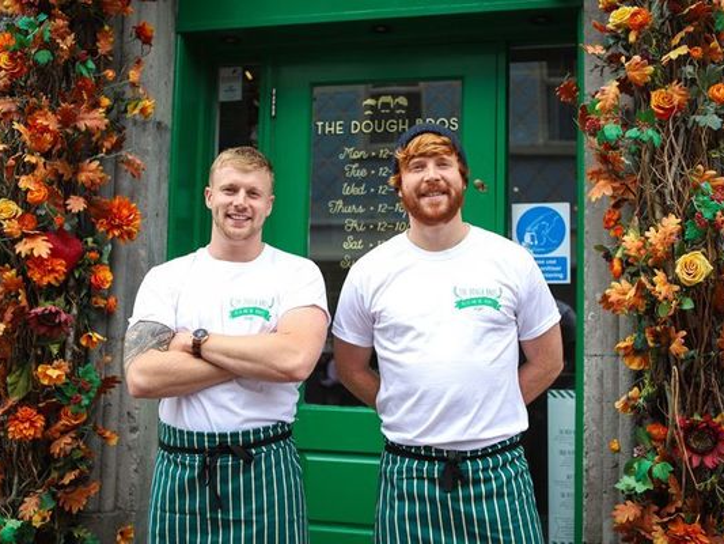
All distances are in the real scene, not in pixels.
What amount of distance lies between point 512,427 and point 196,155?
2143 millimetres

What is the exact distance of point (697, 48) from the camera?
264 cm

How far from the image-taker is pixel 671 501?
2.56 metres

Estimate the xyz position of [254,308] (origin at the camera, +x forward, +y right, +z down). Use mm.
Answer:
(2386, -328, 110)

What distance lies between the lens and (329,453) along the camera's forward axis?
3.51m

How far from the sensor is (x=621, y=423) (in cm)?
280

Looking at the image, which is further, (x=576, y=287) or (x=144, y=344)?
(x=576, y=287)

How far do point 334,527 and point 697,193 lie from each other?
6.73ft

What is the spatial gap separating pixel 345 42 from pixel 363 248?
96 cm

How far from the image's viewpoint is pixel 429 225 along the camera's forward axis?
2.37 meters

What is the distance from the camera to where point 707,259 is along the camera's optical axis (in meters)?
2.56

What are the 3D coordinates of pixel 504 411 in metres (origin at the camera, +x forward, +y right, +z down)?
(2.31, 0.42, 0.41)

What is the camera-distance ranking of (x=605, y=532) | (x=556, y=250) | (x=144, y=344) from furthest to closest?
(x=556, y=250)
(x=605, y=532)
(x=144, y=344)

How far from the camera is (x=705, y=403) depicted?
8.55 feet

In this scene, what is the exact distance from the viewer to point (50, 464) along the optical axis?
10.5 feet

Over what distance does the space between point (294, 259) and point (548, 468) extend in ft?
5.12

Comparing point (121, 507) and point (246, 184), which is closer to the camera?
point (246, 184)

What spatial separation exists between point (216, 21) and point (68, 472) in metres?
2.06

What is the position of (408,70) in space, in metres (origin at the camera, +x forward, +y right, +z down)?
(3.59, 0.21, -0.93)

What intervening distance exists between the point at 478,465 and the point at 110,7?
2.44 metres

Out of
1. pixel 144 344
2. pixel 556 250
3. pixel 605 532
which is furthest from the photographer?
pixel 556 250

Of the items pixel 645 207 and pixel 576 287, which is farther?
pixel 576 287

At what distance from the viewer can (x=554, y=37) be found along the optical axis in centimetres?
346
